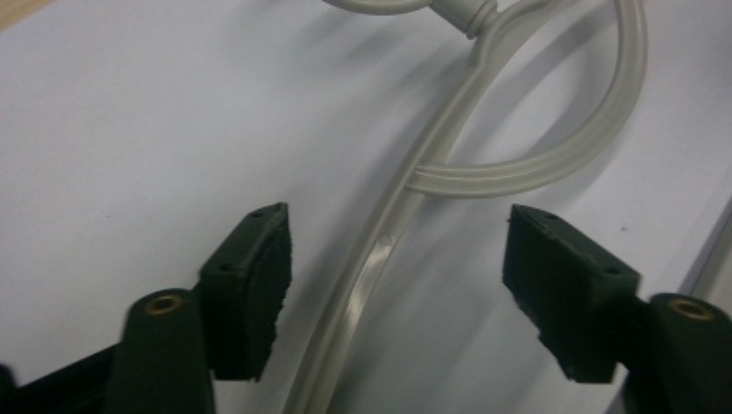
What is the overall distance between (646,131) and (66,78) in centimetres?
23.2

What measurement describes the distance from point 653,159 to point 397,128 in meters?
0.088

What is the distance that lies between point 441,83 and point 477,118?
0.020 metres

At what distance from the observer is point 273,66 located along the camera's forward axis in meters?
0.154

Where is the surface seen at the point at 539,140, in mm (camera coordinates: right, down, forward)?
(62, -23, 132)

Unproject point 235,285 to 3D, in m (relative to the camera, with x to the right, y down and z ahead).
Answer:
(-0.022, 0.013, 0.063)

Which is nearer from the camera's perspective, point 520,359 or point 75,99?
point 520,359

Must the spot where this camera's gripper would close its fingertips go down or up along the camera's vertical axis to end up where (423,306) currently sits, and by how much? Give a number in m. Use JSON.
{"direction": "down", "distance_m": 0.024}

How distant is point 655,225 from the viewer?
4.64 inches

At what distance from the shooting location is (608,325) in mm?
65

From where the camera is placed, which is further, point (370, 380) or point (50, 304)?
point (50, 304)

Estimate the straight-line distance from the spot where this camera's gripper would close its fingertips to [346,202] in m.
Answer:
0.024

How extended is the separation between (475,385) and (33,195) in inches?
6.54

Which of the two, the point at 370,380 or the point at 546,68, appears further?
the point at 546,68

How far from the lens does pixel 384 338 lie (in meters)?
0.100

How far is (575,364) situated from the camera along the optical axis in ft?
0.223

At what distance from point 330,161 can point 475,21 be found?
0.065 meters

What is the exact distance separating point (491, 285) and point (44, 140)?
0.574ft

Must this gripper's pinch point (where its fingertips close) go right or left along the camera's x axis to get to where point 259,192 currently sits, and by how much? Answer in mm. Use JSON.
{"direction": "left", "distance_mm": 47}

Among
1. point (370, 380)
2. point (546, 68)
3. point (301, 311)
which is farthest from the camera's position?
point (546, 68)

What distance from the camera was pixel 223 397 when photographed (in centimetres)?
9.8

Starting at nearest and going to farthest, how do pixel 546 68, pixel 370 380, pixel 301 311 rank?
pixel 370 380 → pixel 301 311 → pixel 546 68

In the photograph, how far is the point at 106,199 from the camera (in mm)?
135

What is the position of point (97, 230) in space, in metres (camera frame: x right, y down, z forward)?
(-0.094, 0.008, 0.130)

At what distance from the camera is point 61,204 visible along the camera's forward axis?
0.135 m

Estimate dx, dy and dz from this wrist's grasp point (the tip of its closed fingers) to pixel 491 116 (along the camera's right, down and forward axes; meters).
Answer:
(0.036, -0.040, 0.025)

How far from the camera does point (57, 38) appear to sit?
170 mm
